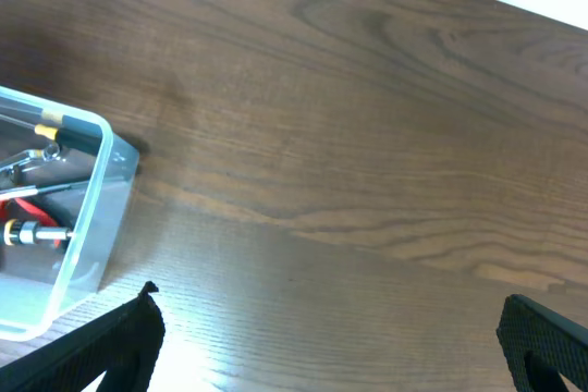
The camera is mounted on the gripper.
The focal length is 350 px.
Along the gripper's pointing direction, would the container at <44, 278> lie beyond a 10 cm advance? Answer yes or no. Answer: Yes
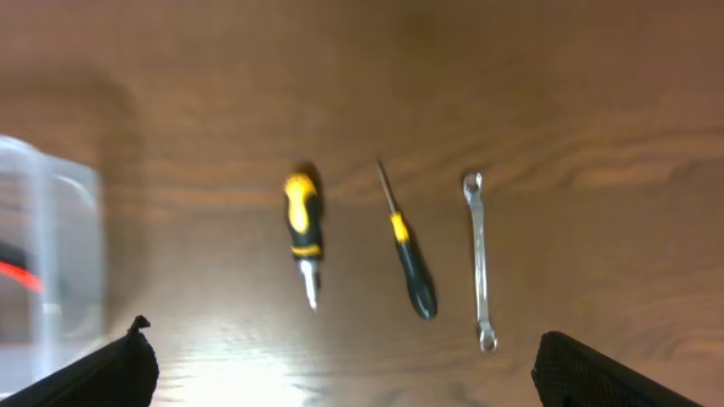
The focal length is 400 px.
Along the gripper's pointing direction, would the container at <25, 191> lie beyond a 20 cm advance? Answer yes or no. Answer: Yes
